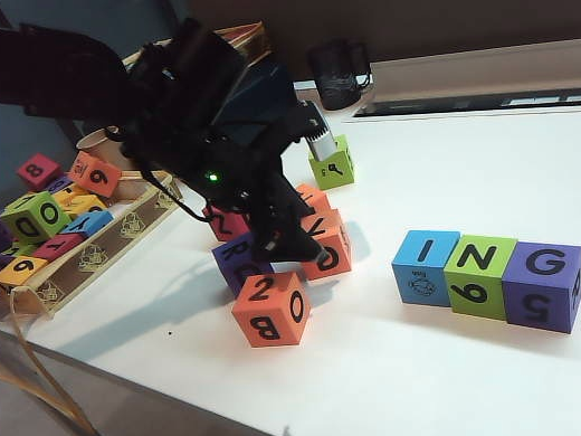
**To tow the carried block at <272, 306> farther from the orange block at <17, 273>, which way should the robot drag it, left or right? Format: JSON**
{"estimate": "right"}

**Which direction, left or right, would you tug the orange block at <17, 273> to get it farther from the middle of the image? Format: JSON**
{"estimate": "left"}

